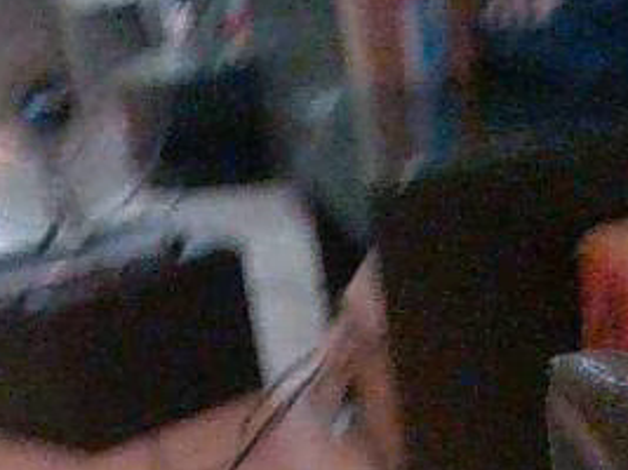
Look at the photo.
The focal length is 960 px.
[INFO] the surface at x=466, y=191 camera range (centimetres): 102.4
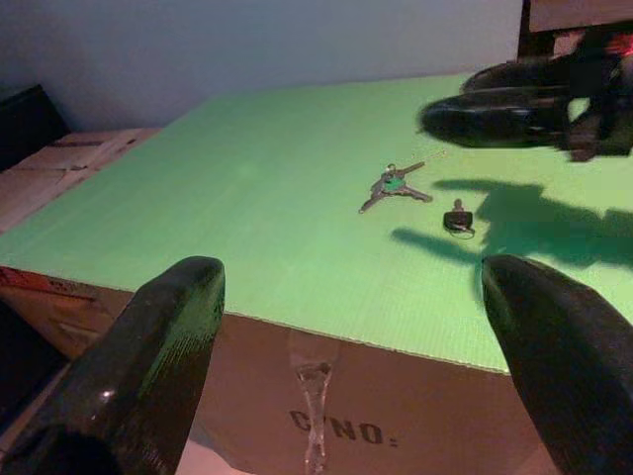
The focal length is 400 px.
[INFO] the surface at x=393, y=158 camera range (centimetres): 39.3
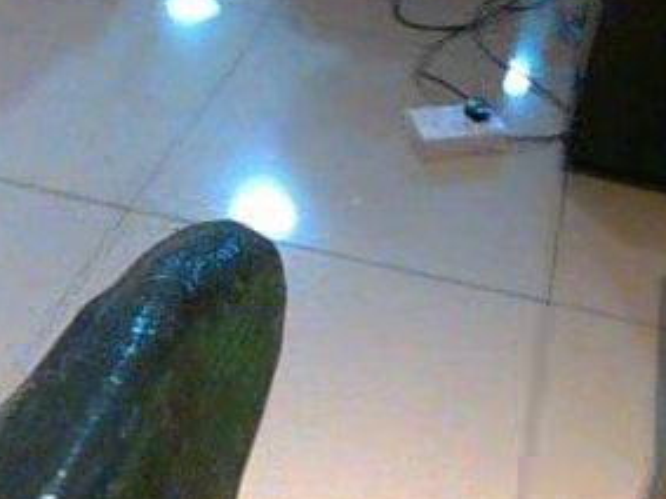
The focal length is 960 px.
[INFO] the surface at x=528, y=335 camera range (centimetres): 108.7
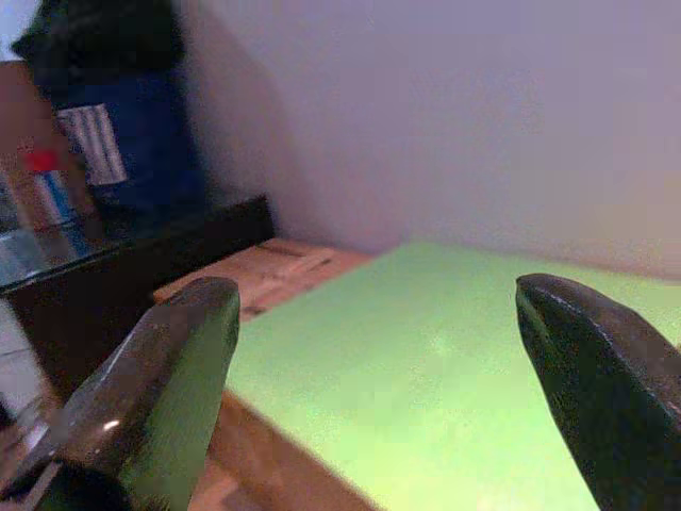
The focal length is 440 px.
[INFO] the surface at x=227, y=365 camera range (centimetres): 9.4
